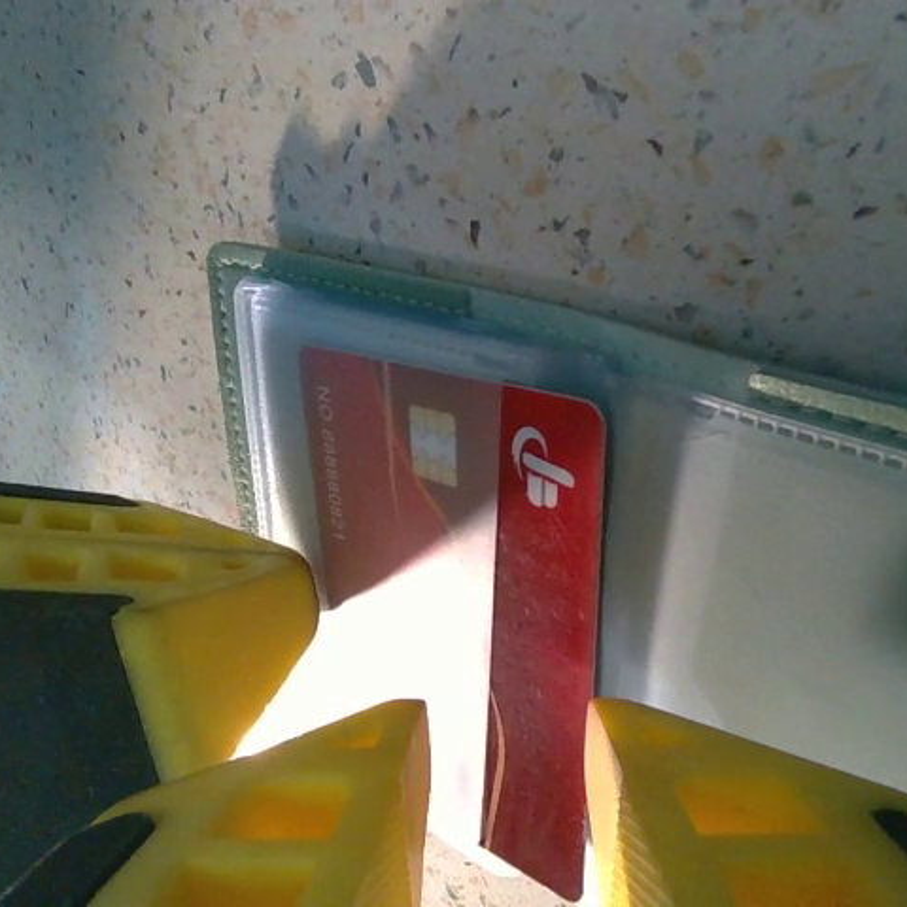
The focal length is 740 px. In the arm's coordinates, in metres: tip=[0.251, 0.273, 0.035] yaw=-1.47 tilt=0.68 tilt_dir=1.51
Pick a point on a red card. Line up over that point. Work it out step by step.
Red card: at (541, 626)
Where the gripper would land: (575, 675)
Offset right in the picture ≈ -0.005 m
Offset up in the picture ≈ 0.006 m
Picture right, in the arm's axes = (cos(yaw), sin(yaw)) = (cos(-1.47), sin(-1.47)) = (0.101, -0.995)
Picture up, in the arm's axes = (-sin(yaw), cos(yaw)) = (0.995, 0.101)
Move = offset right × picture right + offset up × picture up = -0.005 × (0.101, -0.995) + 0.006 × (0.995, 0.101) = (0.005, 0.006) m
New position = tip + move = (0.251, 0.273) + (0.005, 0.006) = (0.256, 0.279) m
Length of the move = √(0.005² + 0.006²) = 0.008 m
Lined up before moving (within 0.02 m)? 0.008 < 0.02, so yes
